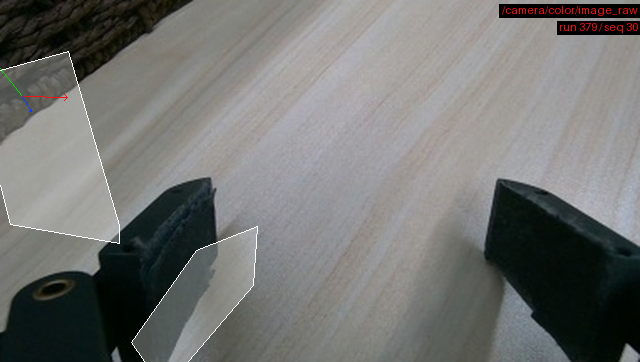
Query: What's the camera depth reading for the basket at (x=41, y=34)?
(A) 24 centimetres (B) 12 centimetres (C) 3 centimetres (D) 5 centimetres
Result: (B) 12 centimetres
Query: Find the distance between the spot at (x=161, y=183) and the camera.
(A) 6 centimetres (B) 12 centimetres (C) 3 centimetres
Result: (B) 12 centimetres
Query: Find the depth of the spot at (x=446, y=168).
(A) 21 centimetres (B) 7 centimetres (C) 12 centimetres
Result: (C) 12 centimetres
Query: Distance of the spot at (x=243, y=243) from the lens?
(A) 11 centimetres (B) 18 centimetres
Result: (A) 11 centimetres
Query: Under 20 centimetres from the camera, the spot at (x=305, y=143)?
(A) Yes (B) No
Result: (A) Yes
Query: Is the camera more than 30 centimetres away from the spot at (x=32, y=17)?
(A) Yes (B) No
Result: (B) No
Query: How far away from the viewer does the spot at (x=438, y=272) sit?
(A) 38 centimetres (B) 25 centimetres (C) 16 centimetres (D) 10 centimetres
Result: (D) 10 centimetres
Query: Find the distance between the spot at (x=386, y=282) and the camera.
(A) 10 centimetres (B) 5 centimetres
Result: (A) 10 centimetres
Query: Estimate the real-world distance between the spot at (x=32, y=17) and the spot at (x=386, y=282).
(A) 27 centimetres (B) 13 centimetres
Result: (B) 13 centimetres
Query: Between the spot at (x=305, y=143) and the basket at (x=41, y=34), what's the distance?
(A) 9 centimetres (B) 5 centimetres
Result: (A) 9 centimetres
